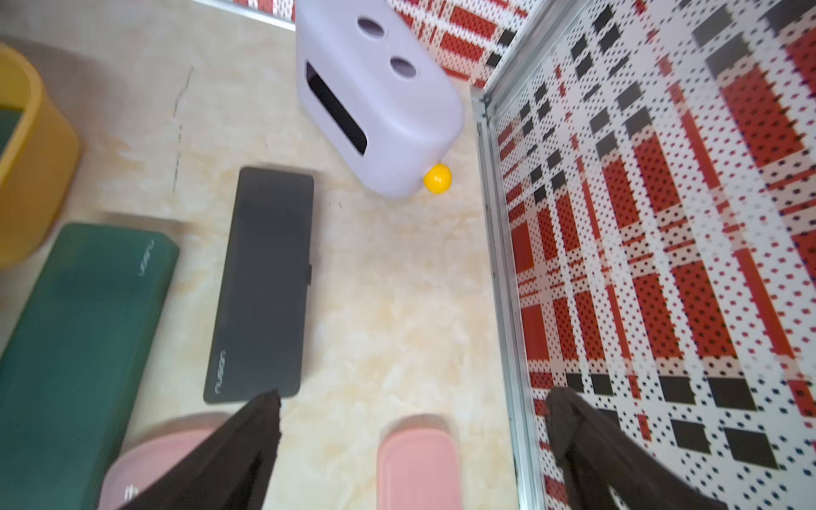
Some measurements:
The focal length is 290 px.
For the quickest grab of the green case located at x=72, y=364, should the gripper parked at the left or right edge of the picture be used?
left
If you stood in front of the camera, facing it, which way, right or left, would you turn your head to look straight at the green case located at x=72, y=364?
right
